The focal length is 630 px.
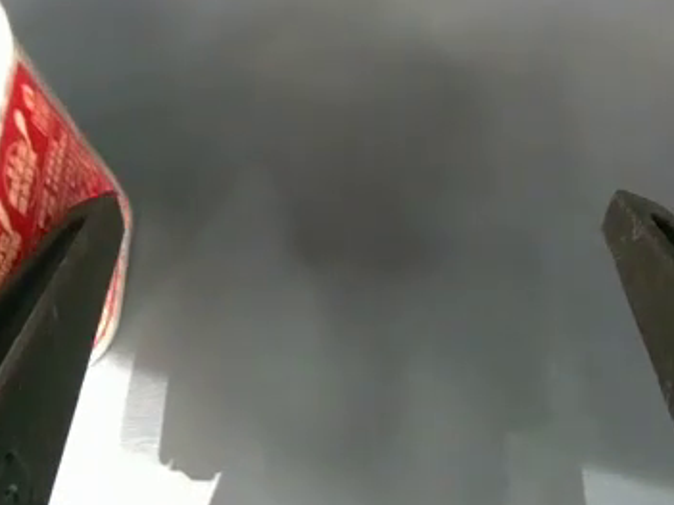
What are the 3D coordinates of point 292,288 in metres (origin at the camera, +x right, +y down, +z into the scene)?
(-0.012, 0.010, 0.168)

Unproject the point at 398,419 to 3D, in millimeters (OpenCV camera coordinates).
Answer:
(14, 40, 156)

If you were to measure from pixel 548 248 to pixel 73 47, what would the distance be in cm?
15.4

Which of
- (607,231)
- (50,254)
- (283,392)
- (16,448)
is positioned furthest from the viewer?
(283,392)

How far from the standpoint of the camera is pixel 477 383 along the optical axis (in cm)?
16.1

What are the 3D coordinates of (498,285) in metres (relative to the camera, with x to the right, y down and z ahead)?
(0.041, 0.009, 0.171)

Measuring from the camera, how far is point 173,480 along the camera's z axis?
0.492ft

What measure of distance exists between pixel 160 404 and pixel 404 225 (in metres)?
0.078

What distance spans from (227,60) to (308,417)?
110 millimetres

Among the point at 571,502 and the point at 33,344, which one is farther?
the point at 571,502

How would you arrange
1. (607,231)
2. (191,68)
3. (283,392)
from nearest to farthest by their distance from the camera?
(607,231) → (283,392) → (191,68)

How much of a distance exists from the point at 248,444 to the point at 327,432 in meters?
0.019

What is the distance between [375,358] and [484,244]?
0.143ft

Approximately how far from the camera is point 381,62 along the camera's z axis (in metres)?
0.197

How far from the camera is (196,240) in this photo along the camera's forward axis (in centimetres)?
17.2

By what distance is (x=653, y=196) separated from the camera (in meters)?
0.184

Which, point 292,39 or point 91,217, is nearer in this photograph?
point 91,217

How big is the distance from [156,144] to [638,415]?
0.145 metres

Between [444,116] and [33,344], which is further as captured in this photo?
[444,116]

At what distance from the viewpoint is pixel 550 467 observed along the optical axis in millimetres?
154

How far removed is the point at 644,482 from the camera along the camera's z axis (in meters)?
0.154

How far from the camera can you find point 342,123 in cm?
18.8

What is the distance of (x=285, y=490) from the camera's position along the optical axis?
5.87 inches
